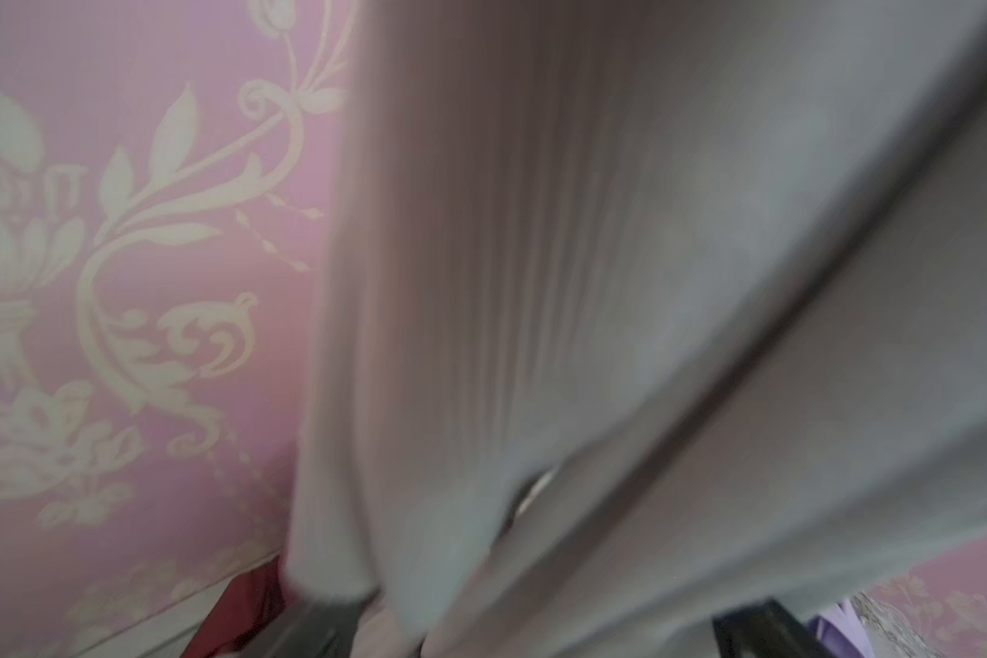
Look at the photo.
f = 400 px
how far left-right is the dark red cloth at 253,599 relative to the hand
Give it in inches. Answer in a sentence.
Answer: Measured sideways from the fingers, the position of the dark red cloth at 253,599 is 7in left.
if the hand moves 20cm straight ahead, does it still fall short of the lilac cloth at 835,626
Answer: No.
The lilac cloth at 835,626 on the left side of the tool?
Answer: No.
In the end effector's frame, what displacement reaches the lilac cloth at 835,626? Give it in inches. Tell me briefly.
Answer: Move the gripper 7in right, 6in down and 3in forward.
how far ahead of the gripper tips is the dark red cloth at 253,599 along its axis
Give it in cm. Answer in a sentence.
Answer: Along where the gripper points, the separation between its tips and the dark red cloth at 253,599 is 11cm.
